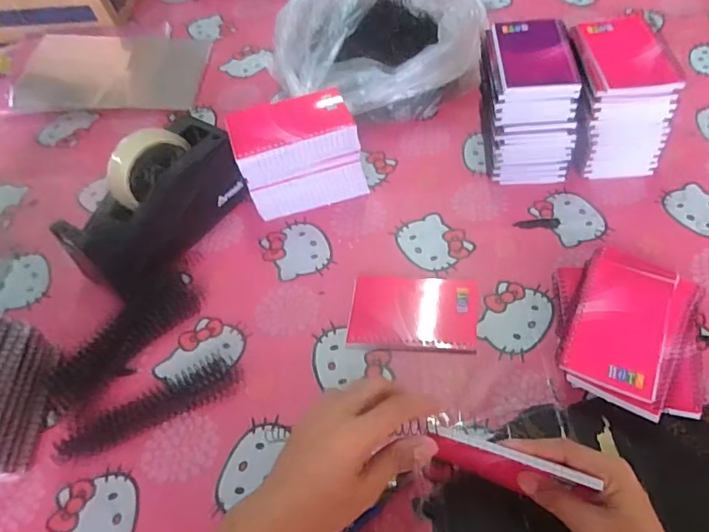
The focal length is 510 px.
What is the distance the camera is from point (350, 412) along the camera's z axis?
0.364 meters

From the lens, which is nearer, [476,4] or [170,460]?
[170,460]

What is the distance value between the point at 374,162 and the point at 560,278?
29.4 centimetres

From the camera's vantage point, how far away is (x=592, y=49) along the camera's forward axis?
54.8 cm

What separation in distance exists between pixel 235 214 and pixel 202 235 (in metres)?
0.048

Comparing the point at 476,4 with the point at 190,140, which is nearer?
the point at 190,140

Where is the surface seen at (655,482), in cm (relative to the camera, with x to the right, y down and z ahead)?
(25.6, 18.4, 40.1)

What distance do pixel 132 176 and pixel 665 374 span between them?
55.7cm

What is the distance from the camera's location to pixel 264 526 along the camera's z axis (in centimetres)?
33.9

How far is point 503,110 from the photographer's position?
54.6cm

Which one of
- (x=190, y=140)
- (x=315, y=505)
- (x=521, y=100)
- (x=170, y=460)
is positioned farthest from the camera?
(x=190, y=140)

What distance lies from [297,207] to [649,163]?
16.97 inches

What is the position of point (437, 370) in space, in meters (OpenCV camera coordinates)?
(0.083, 0.102, 0.491)

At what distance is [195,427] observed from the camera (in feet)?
1.644

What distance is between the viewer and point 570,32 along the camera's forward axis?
0.574 meters

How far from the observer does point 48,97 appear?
84.5 centimetres

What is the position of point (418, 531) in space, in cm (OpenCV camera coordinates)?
(5.4, 21.6, 41.2)

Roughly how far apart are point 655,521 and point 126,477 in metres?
0.436

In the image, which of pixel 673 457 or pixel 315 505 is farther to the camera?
pixel 673 457

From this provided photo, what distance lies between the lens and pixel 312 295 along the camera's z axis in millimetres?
570

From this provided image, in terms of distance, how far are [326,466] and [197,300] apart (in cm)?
29.8

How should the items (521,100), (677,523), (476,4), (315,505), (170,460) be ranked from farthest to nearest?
(476,4), (521,100), (170,460), (677,523), (315,505)

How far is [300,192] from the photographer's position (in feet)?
2.041
